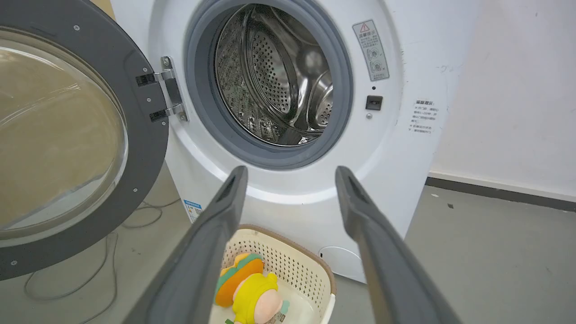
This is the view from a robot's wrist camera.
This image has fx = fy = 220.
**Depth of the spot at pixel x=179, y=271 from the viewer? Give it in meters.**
0.060 meters

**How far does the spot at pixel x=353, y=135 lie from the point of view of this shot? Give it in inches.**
14.8 inches

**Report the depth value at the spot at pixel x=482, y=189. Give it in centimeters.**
78.9 centimeters

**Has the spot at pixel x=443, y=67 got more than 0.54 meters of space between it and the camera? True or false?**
false

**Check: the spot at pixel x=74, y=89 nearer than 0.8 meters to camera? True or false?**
true

